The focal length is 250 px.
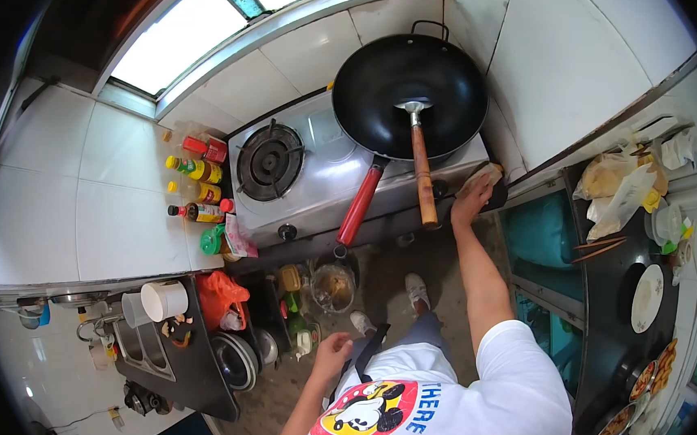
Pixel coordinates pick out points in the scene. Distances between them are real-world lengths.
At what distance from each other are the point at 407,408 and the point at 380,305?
1132 millimetres

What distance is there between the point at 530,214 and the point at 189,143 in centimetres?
123.7

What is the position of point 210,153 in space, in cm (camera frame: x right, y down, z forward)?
(-47.8, -22.4, 75.1)

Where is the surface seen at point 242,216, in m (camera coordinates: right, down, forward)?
(-0.329, -0.005, 0.729)

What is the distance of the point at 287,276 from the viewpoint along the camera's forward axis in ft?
4.123

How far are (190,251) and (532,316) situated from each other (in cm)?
149.0

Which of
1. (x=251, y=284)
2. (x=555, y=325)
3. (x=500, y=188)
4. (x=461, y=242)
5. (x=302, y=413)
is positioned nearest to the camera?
(x=302, y=413)

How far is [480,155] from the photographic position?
20.79 inches

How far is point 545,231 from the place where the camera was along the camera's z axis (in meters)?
0.681

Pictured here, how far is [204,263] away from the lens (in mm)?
723

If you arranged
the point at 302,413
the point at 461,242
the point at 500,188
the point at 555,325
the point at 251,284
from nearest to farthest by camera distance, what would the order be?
the point at 302,413, the point at 461,242, the point at 500,188, the point at 555,325, the point at 251,284

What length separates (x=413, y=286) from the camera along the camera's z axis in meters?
1.196

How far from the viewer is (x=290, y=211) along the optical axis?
2.243 feet

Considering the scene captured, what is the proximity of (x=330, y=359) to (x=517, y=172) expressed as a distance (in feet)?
1.945

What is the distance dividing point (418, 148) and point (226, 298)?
783 mm

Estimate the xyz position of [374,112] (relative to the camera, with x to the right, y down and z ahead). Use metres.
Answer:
(0.057, -0.242, 0.538)

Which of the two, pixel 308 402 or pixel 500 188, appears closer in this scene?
pixel 308 402

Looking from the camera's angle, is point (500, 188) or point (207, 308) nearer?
point (500, 188)

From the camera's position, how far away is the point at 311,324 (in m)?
1.344

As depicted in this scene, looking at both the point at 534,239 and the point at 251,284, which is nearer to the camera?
the point at 534,239

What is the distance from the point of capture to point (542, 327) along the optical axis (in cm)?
87.8

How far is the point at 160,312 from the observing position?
0.550 m

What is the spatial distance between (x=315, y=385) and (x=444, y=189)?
0.523m
